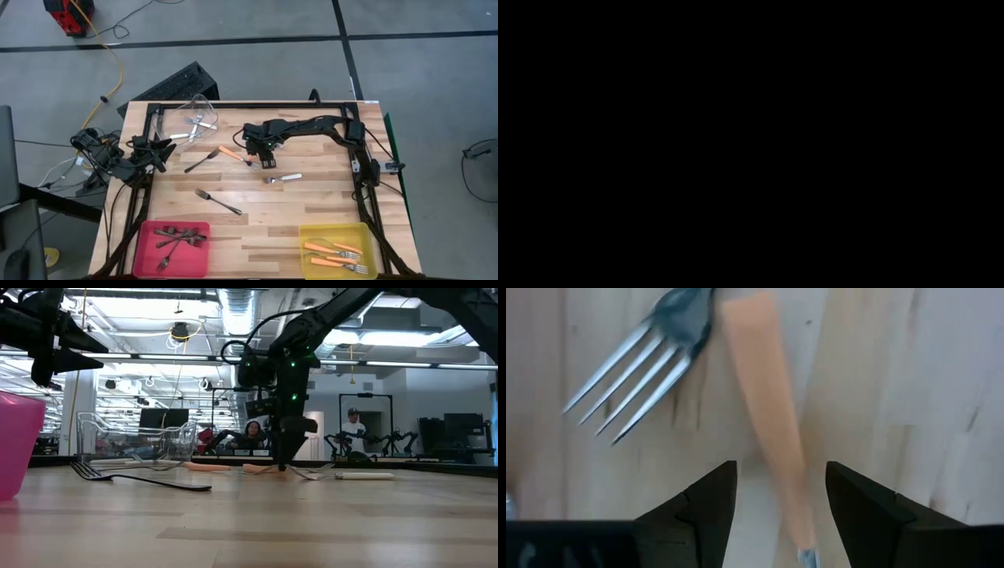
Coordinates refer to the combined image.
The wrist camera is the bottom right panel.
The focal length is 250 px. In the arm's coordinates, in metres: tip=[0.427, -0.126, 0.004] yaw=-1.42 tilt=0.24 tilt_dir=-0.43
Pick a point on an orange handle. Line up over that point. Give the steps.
Orange handle: at (766, 412)
Where the gripper would land: (775, 465)
Offset right in the picture ≈ -0.004 m
Offset up in the picture ≈ 0.025 m
Picture right, in the arm's axes = (cos(yaw), sin(yaw)) = (cos(-1.42), sin(-1.42)) = (0.150, -0.989)
Picture up, in the arm's axes = (-sin(yaw), cos(yaw)) = (0.989, 0.150)
Move = offset right * picture right + offset up * picture up = -0.004 * (0.150, -0.989) + 0.025 * (0.989, 0.150) = (0.024, 0.008) m
New position = tip + move = (0.427, -0.126) + (0.024, 0.008) = (0.451, -0.118) m
Distance to move = sqrt(0.024^2 + 0.008^2) = 0.025 m
Lined up already (within 0.02 m)? 0.025 >= 0.02, so no
